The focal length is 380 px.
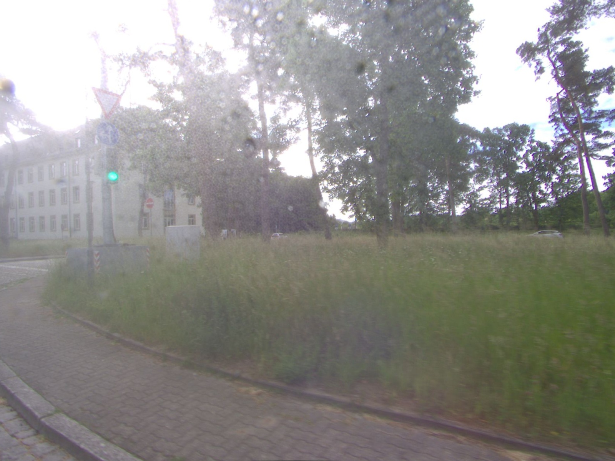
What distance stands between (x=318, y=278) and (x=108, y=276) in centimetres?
479

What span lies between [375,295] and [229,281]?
2.15 m

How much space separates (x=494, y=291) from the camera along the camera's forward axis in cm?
373

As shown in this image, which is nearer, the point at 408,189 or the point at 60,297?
the point at 60,297

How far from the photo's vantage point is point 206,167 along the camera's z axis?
12.9 meters

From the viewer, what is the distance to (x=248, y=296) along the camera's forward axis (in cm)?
491

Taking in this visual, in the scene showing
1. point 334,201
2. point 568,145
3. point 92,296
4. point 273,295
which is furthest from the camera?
point 568,145

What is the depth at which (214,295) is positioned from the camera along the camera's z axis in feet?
15.1

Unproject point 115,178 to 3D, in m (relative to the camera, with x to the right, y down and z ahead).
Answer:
(-4.84, -1.26, 9.34)

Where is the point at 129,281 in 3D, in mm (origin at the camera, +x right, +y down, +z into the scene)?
(-3157, 863, 6572)

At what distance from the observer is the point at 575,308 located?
3.40 m

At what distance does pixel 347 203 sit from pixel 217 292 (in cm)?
1560

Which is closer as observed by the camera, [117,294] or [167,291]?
[167,291]

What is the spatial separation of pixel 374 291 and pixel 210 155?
13.3m

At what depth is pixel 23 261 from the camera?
20.5 meters

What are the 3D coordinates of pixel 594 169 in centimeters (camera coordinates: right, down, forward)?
(2685, -551, 3650)

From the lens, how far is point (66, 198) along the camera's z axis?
166 ft

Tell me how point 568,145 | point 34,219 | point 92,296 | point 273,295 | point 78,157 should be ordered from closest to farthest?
point 273,295 < point 92,296 < point 568,145 < point 78,157 < point 34,219

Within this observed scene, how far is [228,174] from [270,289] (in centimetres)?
1875

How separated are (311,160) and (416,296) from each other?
3189 cm

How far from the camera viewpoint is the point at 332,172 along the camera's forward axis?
19.1 metres

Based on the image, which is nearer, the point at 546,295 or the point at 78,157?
the point at 546,295

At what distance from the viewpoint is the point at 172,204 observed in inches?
2079
